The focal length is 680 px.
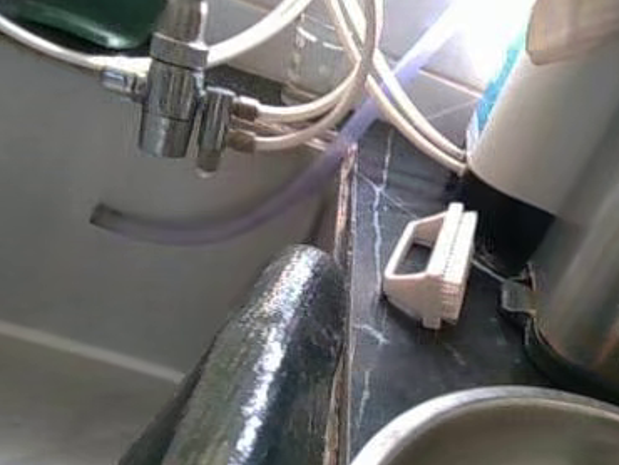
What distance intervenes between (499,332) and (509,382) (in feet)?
0.108

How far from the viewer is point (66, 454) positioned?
1.478 ft

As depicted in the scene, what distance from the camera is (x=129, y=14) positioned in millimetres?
445

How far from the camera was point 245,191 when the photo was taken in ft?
1.474

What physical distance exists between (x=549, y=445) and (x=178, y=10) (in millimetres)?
225

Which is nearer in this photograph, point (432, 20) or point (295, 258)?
point (295, 258)

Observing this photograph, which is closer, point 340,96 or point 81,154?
point 340,96

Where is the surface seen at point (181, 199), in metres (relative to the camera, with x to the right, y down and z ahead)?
(-0.083, -0.022, 0.459)

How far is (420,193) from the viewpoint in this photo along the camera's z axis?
0.392 m

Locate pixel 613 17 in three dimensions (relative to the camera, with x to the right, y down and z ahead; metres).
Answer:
(0.140, -0.100, 0.300)

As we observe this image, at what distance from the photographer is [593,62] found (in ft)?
1.026

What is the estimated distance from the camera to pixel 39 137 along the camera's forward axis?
0.451 m

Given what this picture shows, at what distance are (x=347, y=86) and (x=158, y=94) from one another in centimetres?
9.1

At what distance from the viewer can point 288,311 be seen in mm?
77

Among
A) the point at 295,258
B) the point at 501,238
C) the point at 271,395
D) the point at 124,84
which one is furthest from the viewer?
the point at 501,238

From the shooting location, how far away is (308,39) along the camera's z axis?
43.4 cm

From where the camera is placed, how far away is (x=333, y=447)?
20.8cm

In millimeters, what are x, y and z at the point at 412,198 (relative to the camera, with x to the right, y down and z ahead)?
(59, -20, 381)

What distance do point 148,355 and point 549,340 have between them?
0.334 metres

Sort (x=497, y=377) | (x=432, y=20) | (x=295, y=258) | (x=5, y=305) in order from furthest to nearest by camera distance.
(x=5, y=305), (x=432, y=20), (x=497, y=377), (x=295, y=258)

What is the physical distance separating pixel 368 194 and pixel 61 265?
24.3 cm

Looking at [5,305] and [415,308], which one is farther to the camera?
[5,305]
